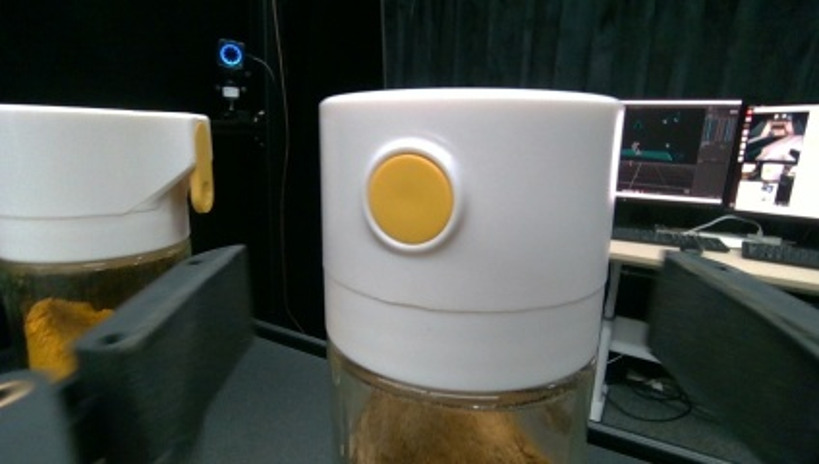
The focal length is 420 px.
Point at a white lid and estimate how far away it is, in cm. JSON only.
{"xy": [97, 165], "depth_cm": 11.2}
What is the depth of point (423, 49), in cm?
199.2
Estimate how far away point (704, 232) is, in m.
1.432
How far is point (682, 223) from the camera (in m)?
1.489
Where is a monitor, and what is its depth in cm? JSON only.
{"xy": [678, 147], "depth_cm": 141.8}
